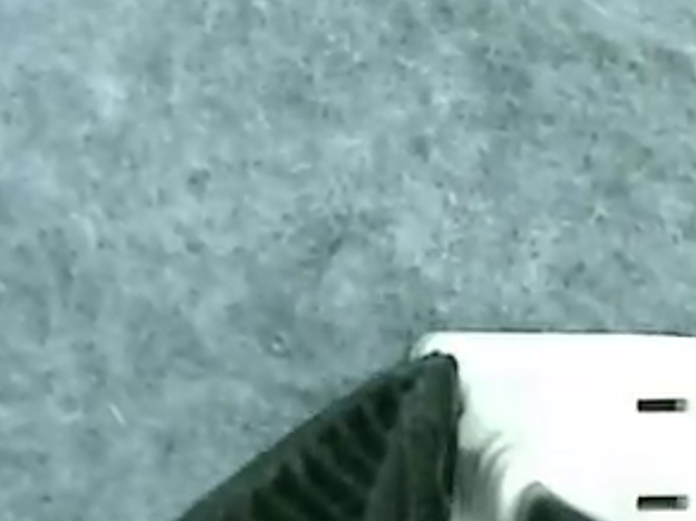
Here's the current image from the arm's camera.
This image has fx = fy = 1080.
The z-distance from the camera to the spot at pixel [388, 154] is 15 cm.
The photo places the spot at pixel [690, 457] at a depth of 13 cm.
The spot at pixel [154, 452] appears at a camera distance of 15 cm.
Ranking the spot at pixel [536, 400] and the spot at pixel [300, 113] by depth, the farther comes out as the spot at pixel [300, 113].
